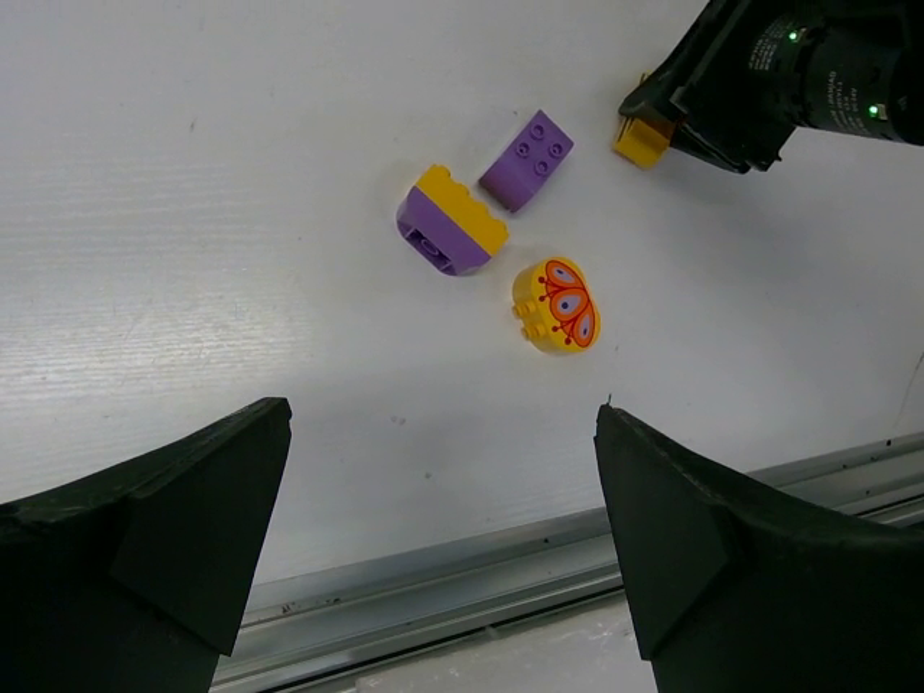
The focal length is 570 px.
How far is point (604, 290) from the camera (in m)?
0.404
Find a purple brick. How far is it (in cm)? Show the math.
Location: (540, 147)
Endpoints: (497, 199), (558, 127)
Span in pixels = sqrt((558 - 497)^2 + (199 - 127)^2) = 94 px
Physical span: about 6.0 cm
Depth = focal length * physical span / span in pixels = 570 * 6.0 / 94 = 36.4 cm
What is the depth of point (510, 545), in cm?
38.0
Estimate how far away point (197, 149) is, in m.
0.326
